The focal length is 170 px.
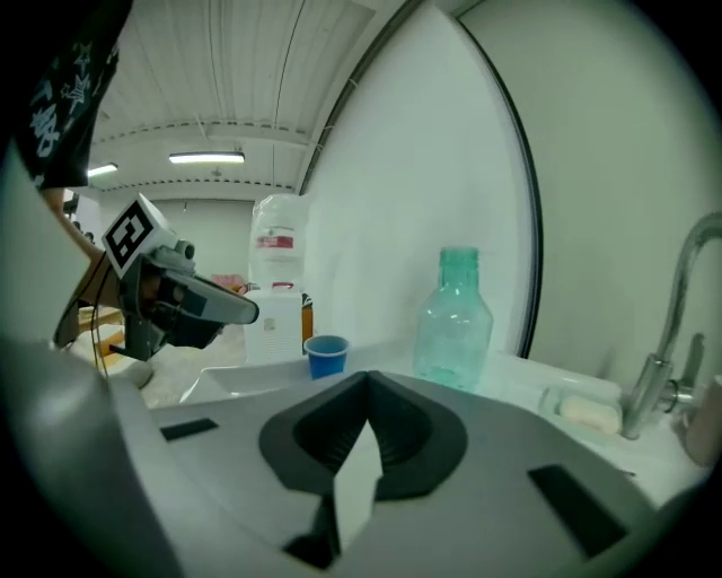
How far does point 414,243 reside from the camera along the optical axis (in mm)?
505

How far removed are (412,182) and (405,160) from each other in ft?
0.364

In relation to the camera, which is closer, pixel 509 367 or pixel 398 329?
pixel 509 367

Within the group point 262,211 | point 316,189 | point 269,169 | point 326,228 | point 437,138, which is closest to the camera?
point 437,138

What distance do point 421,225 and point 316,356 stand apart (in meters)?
0.443

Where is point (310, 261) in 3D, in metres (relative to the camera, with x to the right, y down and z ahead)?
(-0.682, -0.316, 2.066)

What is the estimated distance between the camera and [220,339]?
1.944m

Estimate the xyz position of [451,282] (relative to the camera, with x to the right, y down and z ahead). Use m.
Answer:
(0.136, -0.006, 0.251)

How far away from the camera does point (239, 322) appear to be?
154 millimetres

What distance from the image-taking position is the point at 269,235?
0.731 m

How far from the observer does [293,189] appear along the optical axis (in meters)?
3.543

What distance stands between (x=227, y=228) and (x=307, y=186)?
2102 mm

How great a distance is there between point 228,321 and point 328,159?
79.75 inches

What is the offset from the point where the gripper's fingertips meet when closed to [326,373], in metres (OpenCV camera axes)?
(-0.052, 0.080, 0.136)

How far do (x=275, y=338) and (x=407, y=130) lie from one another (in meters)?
1.059

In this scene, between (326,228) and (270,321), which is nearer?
(270,321)

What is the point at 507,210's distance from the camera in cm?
26.3

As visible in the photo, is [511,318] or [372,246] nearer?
[511,318]

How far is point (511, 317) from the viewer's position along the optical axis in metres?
0.263

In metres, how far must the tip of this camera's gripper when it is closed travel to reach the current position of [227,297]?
0.145

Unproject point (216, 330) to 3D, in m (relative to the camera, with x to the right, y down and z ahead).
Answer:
(-0.170, 0.050, 0.155)

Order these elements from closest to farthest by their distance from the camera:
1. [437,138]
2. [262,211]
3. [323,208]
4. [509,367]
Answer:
[509,367]
[437,138]
[262,211]
[323,208]

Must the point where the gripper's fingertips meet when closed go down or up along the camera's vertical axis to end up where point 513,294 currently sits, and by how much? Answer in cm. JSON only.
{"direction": "up", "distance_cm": 3.9}

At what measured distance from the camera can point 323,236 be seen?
1.554m

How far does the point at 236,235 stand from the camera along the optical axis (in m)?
3.245

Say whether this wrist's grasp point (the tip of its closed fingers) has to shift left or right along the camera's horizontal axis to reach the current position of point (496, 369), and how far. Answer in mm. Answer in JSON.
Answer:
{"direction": "right", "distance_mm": 257}

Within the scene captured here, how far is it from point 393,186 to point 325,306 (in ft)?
3.499
